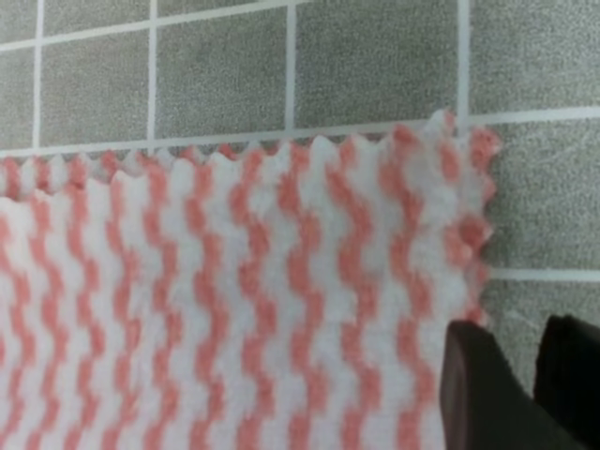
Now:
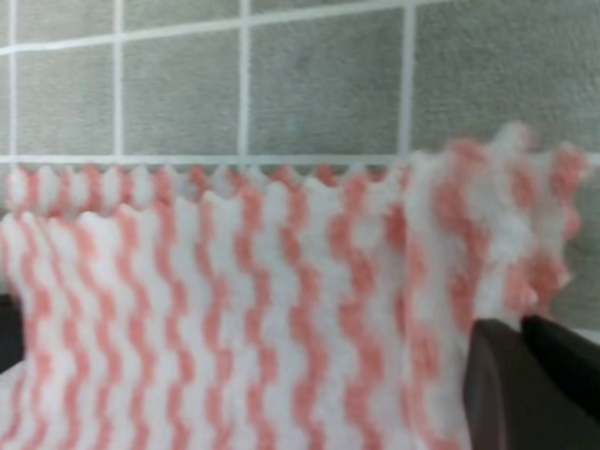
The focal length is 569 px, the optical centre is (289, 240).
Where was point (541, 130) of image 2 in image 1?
[398, 102]
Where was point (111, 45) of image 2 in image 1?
[32, 49]
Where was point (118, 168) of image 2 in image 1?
[35, 159]
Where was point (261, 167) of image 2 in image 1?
[167, 149]
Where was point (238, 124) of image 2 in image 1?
[147, 112]
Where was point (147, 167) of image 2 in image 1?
[63, 156]
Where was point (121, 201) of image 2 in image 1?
[36, 187]
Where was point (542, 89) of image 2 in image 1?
[397, 68]
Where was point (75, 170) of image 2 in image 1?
out of view
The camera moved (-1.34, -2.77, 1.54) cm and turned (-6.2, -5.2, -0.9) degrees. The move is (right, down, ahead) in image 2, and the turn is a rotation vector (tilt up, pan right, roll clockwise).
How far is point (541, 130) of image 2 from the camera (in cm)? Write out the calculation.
In image 1: (398, 102)
Lens distortion: small
With the camera's turn undone = (398, 102) rotated by (6.2, 5.2, 0.9) degrees = (460, 33)
Parallax in y = 33 - 130 = -97 px
Pixels from centre = 33 - 240 = -207 px
Depth = (focal length * move down - pixels from centre * move ahead) / parallax = (569 * (-2.77) - (-207) * 1.54) / (-97) = (-1576.13 - (-318.78)) / (-97) = -1257.35 / (-97) = 13.0 cm
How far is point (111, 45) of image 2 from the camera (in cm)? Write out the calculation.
In image 1: (32, 49)
Lens distortion: small
With the camera's turn undone = (32, 49) rotated by (6.2, 5.2, 0.9) degrees = (86, -18)
Parallax in y = -18 - 45 = -63 px
Pixels from centre = -18 - 240 = -258 px
Depth = (focal length * move down - pixels from centre * move ahead) / parallax = (569 * (-2.77) - (-258) * 1.54) / (-63) = (-1576.13 - (-397.32)) / (-63) = -1178.81 / (-63) = 18.7 cm
